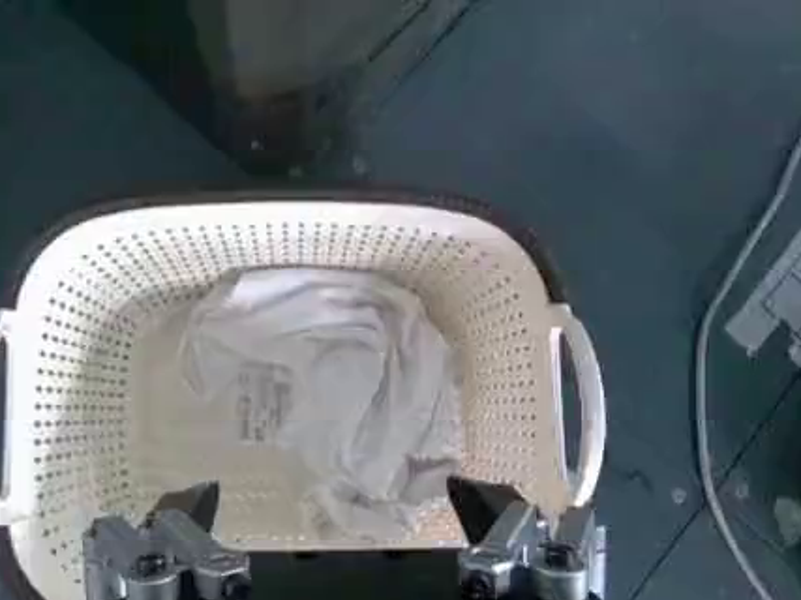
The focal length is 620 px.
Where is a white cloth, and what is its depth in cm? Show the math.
Position in the image: (321, 338)
Edges: (243, 274), (439, 496)
Span in the image = √((439 - 243)² + (496 - 274)²) = 296 px
Real span ≈ 24.5 cm
Distance from the camera = focal length · real span / span in the image = 620 · 24.5 / 296 = 51.3 cm
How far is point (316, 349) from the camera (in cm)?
52.4
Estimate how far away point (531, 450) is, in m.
0.422
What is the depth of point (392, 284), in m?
0.507
